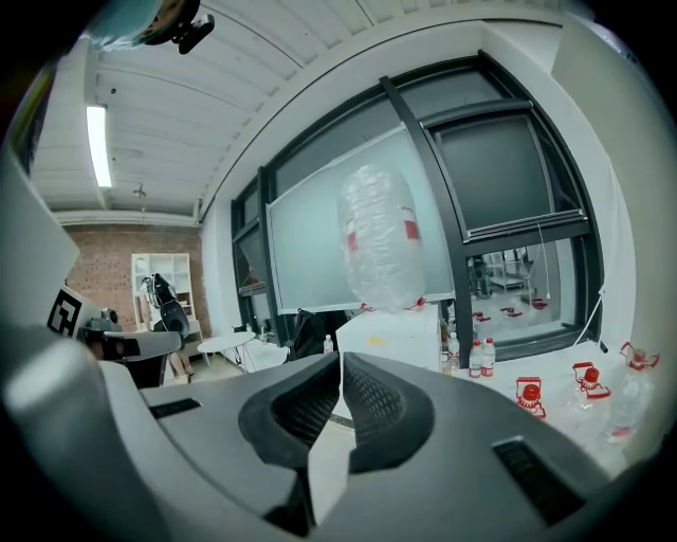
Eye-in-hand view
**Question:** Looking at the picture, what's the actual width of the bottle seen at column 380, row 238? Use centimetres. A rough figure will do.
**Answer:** 26 centimetres.

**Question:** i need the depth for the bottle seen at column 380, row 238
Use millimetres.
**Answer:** 465 millimetres.

